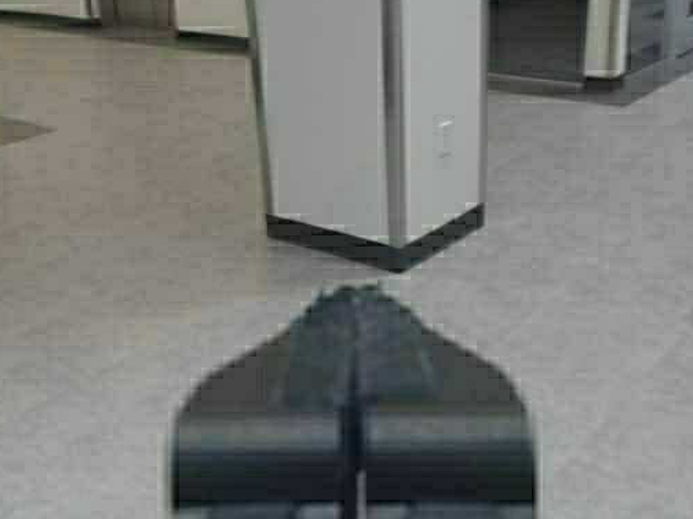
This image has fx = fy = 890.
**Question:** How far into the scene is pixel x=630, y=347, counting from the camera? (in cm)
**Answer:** 244.8 centimetres

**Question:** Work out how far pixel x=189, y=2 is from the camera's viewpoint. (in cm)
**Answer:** 732.5 centimetres

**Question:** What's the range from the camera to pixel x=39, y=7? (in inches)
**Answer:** 338.0 inches

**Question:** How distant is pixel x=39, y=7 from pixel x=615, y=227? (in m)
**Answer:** 6.997 metres

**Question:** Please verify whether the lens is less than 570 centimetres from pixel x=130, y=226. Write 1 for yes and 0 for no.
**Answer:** 1

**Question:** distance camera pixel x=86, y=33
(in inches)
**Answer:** 308.5 inches

